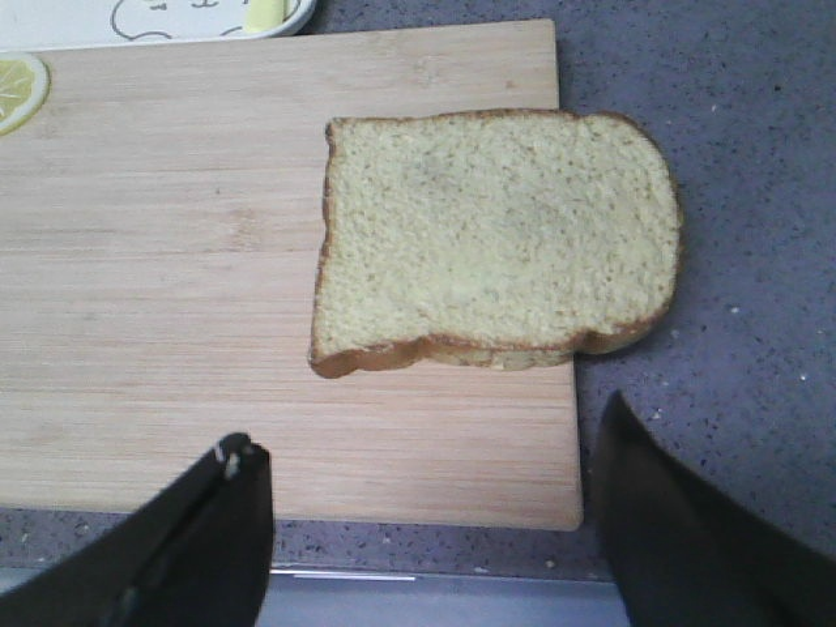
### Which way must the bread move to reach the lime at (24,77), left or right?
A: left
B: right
A

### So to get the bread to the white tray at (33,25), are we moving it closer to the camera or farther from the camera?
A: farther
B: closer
A

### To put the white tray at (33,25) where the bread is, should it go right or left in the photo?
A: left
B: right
B

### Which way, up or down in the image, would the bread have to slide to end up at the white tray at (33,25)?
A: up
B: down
A

